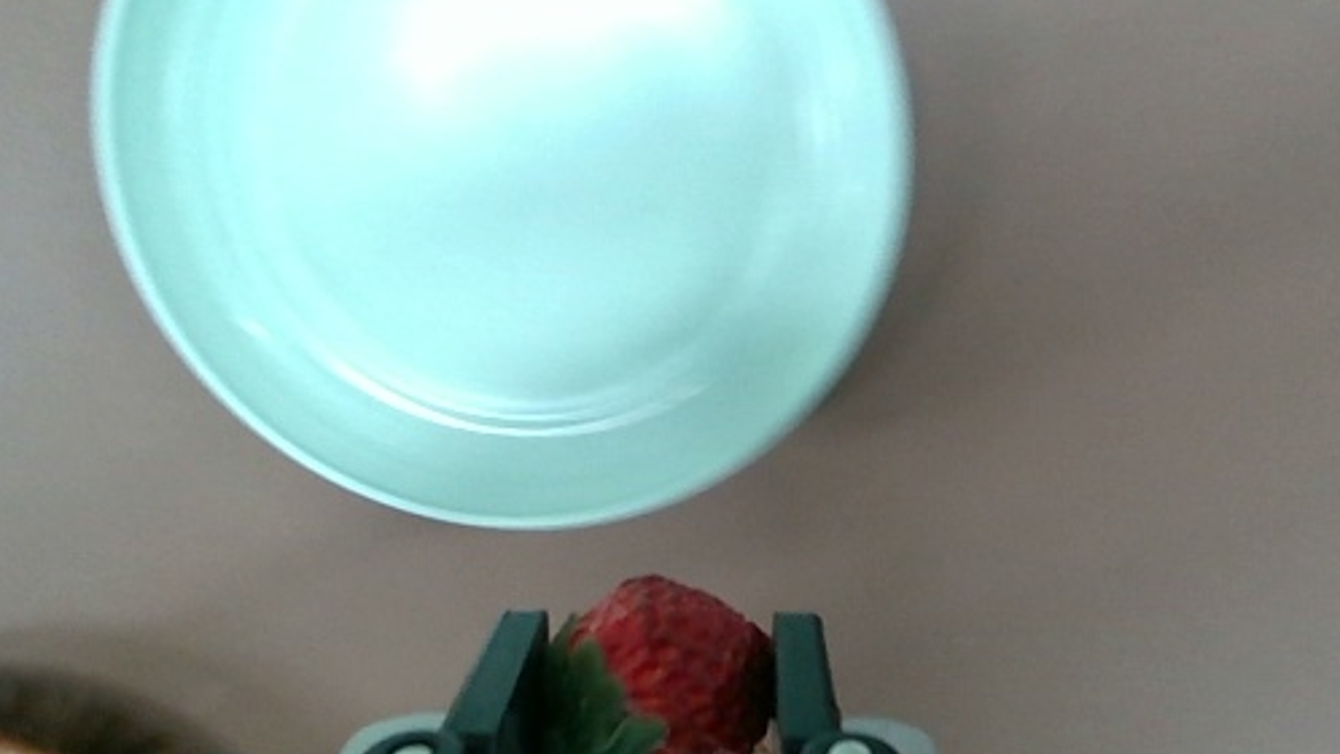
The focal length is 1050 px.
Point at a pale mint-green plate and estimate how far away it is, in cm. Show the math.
Location: (501, 117)
Edge pixels: (95, 127), (908, 127)
Size in pixels = 908 - 95 = 813 px
Actual size ≈ 20.0 cm
Depth = focal length * actual size / size in pixels = 1050 * 20.0 / 813 = 25.8 cm
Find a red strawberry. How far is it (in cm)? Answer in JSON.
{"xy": [663, 671], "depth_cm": 13.5}
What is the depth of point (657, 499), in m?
0.279
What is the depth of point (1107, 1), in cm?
27.0
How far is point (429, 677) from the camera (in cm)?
32.5
